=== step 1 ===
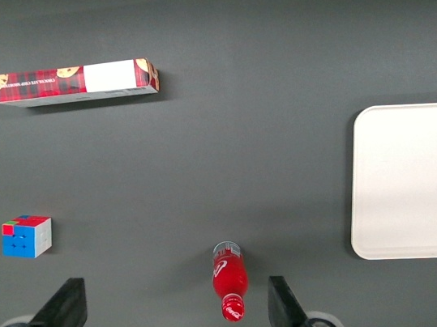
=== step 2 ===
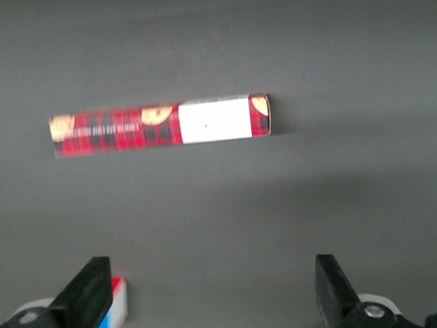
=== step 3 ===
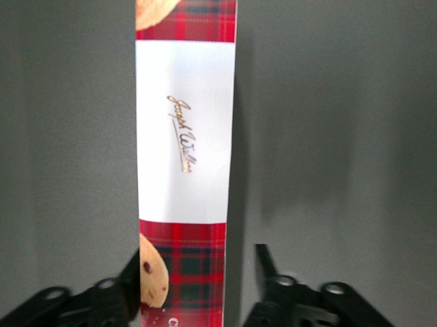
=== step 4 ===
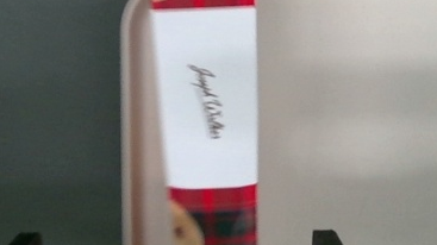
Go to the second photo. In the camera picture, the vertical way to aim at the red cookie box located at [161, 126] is up.
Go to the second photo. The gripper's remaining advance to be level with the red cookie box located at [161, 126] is 20.8 centimeters.
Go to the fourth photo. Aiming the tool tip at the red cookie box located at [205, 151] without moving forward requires 1.1 centimeters right and 2.5 centimeters up.
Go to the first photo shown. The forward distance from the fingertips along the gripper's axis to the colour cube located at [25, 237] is 34.1 centimeters.
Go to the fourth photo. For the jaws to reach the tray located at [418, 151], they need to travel 12.9 centimeters right, 0.1 centimeters up and 9.2 centimeters forward.
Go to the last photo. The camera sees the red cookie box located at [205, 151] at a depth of 17.4 centimeters.
